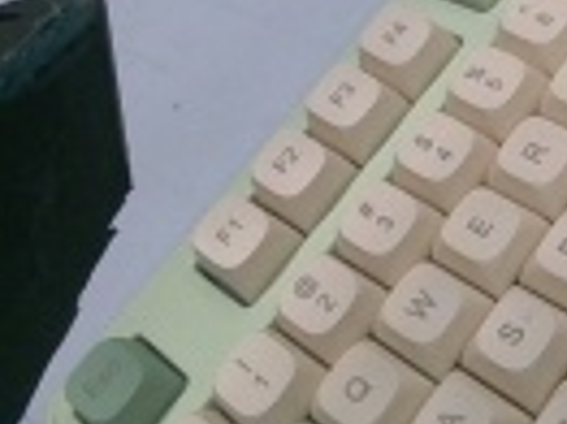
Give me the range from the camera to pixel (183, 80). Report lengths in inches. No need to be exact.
12
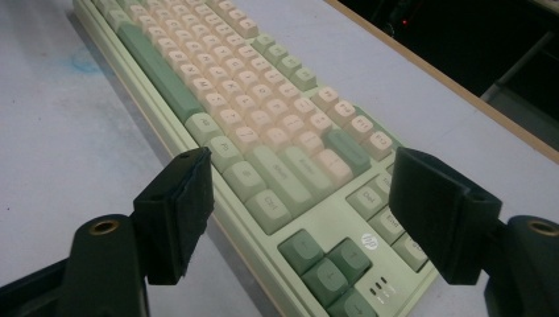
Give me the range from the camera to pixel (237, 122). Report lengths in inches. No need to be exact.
8
